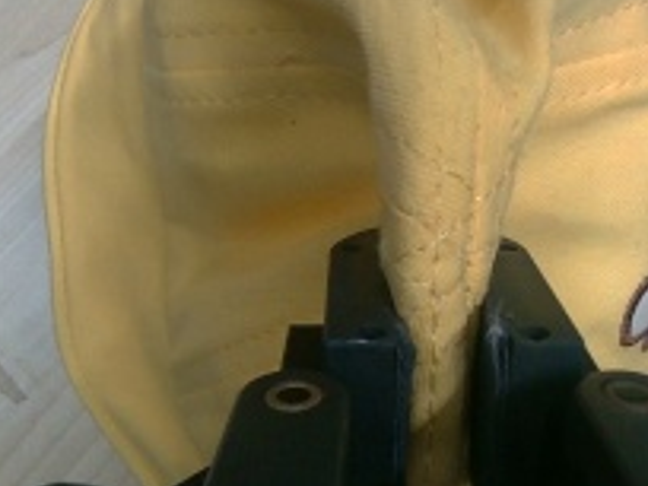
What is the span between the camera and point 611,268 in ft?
0.47

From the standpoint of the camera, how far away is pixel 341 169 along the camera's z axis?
0.14m

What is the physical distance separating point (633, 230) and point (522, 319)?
0.07 m

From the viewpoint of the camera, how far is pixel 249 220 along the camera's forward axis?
15.8 cm

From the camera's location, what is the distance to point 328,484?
61 mm

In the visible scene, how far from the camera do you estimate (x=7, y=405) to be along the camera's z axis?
0.875ft

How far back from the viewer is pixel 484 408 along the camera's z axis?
81 millimetres

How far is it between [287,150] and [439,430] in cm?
7.2

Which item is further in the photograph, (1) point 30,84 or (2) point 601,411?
(1) point 30,84

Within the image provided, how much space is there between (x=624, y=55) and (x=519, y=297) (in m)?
0.07

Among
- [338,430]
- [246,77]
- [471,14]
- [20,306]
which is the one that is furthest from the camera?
[20,306]

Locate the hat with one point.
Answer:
[370,125]

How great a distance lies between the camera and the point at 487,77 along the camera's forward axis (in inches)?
3.44

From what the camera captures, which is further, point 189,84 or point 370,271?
point 189,84

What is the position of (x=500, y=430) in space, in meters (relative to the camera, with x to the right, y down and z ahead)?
(0.021, 0.022, 0.079)

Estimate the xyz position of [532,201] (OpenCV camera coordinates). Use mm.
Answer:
(42, -8, 136)

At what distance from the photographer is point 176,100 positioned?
0.14 m

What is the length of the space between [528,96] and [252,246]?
8.3 cm
